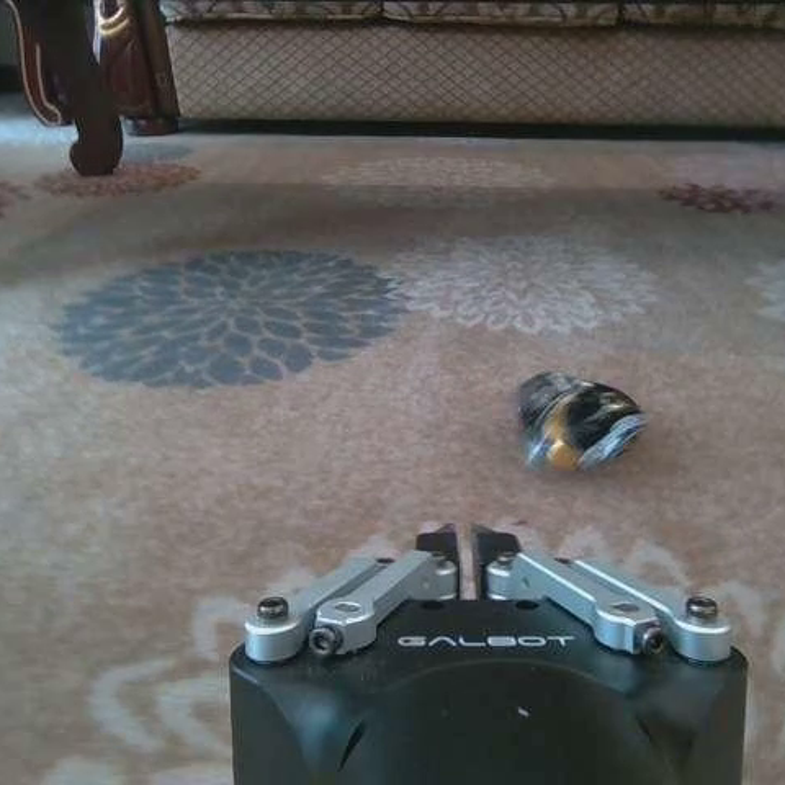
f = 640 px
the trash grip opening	8.5 centimeters
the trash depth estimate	44.2 centimeters
